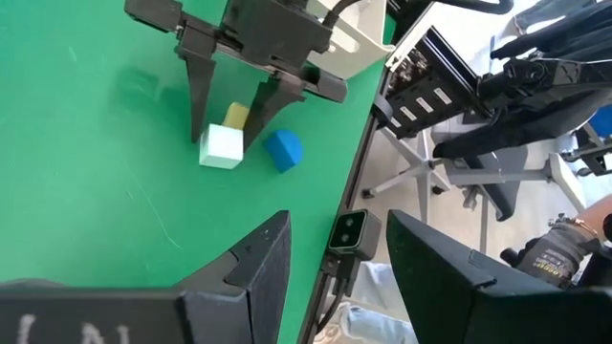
Centering the claw on the yellow block at [236, 115] means moving it 7.6 centimetres left and 1.0 centimetres up.
I need to move sideways to line up with the blue block at [281, 144], and the move is 3.7 centimetres left.
In the pointing direction, the distance still to close between the jaws and the cube at [222, 148] is 16.0 centimetres.
Compared with the fingertips, the cube at [222, 148] sits off to the side by 8.4 centimetres left.
The forward offset of the blue block at [281, 144] from the gripper's fingertips along the gripper's pointing direction is 20.0 centimetres.
Along the gripper's pointing direction, the yellow block at [236, 115] lies ahead of the fingertips by 18.7 centimetres.
